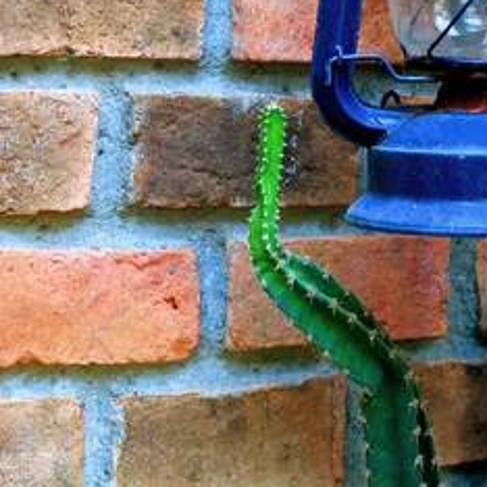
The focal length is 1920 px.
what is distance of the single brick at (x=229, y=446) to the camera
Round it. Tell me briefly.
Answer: Looking through the camera, the single brick at (x=229, y=446) is about 38 inches away.
